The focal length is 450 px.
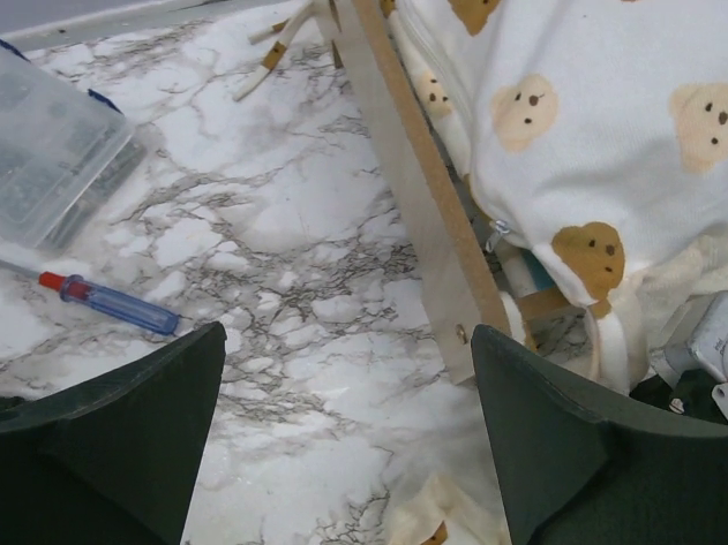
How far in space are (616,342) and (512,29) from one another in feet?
0.519

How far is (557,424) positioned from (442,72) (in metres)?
0.235

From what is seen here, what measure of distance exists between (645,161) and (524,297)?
3.41 inches

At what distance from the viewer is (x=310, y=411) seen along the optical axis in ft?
1.122

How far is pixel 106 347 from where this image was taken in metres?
0.365

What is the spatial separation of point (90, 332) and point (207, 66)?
10.89 inches

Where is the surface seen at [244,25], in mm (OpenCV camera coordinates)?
(-124, -254, 466)

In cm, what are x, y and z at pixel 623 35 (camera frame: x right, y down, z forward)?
(11.4, -10.4, 19.6)

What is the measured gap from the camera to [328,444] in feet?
1.095

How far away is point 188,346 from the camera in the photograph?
121mm

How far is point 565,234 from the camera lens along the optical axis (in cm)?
20.9

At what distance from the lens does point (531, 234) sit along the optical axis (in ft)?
0.694

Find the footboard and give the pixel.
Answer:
(413, 184)

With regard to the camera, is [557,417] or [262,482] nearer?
[557,417]

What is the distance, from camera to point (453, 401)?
0.339 meters

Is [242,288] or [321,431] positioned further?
[242,288]

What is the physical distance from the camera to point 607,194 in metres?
0.201

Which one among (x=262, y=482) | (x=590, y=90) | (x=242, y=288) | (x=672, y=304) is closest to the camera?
(x=590, y=90)
